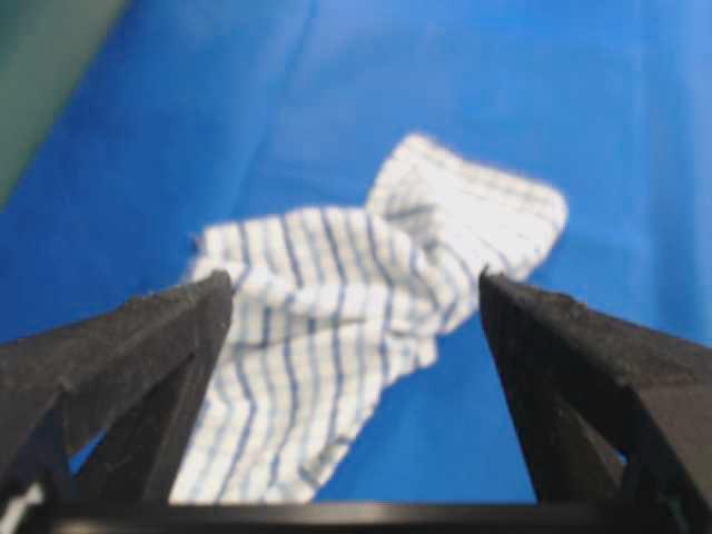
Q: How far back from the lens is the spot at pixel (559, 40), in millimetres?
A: It's roughly 568 mm from the lens.
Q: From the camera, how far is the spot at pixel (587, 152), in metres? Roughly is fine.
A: Looks like 0.50 m.
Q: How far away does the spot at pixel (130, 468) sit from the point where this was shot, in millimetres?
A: It's roughly 126 mm from the lens.
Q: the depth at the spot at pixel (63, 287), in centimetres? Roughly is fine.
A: 44 cm.
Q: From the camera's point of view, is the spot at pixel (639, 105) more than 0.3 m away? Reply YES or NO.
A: YES
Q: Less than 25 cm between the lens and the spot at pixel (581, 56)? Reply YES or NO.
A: NO
